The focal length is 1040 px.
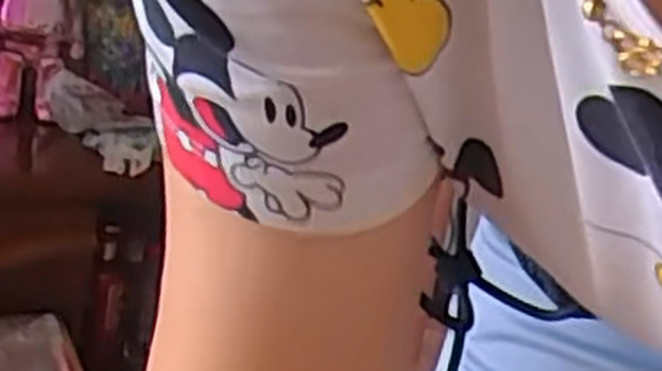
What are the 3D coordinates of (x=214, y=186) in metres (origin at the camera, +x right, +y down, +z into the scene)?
(-0.034, 0.000, 0.302)

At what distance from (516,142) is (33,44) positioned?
120.6 cm

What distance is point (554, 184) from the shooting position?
11.85 inches

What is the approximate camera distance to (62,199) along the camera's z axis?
1391mm

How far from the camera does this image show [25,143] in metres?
1.422

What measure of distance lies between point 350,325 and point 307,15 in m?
0.109

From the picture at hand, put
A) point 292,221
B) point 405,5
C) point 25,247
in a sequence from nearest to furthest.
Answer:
point 405,5 → point 292,221 → point 25,247

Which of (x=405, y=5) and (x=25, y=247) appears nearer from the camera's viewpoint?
(x=405, y=5)

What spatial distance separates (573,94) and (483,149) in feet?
0.191

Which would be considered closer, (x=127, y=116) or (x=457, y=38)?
(x=457, y=38)

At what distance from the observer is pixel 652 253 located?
28.6 centimetres

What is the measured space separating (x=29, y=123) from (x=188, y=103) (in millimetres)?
1197

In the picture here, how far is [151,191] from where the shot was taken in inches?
55.93

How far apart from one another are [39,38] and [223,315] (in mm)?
1166

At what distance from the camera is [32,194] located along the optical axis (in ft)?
4.605

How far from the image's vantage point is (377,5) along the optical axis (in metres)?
0.263

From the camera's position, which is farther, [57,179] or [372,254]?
[57,179]

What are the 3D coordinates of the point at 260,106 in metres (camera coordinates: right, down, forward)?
(-0.019, -0.022, 0.283)

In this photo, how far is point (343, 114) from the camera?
28.5 centimetres

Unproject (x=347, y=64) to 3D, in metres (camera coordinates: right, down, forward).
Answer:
(0.004, -0.032, 0.275)

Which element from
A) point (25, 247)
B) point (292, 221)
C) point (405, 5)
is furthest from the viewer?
point (25, 247)

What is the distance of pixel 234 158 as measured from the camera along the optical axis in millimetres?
296
